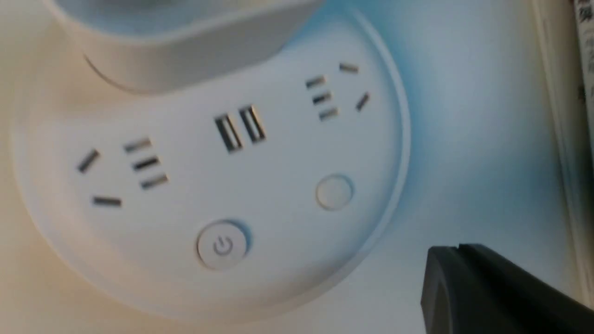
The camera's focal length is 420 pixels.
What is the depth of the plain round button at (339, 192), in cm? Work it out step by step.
True size ≈ 1.4 cm
Edges: (315, 192), (353, 192)
Size in pixels = 353 − 315 = 38 px
Depth = focal length × true size ÷ size in pixels = 420 × 1.4 ÷ 38 = 15.5 cm
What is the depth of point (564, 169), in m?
0.21
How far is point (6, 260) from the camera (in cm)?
14.7
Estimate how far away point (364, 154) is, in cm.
15.2
